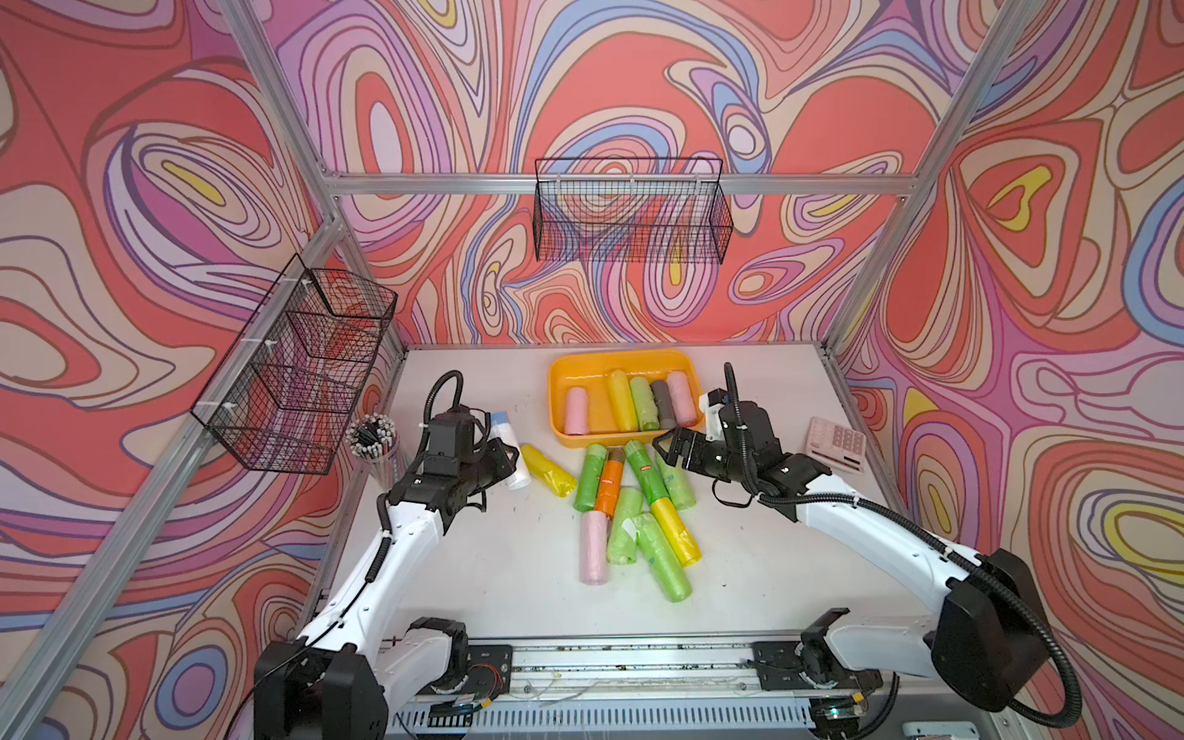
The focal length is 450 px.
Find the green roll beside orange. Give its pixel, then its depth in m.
(592, 472), 0.948 m
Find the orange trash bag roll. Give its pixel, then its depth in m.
(606, 501), 0.919 m
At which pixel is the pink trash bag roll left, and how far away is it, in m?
(594, 525), 0.868 m
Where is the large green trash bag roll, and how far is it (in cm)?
(668, 573), 81.4 cm
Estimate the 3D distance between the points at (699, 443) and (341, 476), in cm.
77.5
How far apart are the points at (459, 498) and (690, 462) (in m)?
0.36
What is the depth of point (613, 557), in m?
0.82
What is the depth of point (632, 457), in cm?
96.6
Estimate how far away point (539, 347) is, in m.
1.25
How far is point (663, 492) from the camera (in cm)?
91.3
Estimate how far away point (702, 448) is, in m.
0.74
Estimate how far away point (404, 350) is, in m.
1.23
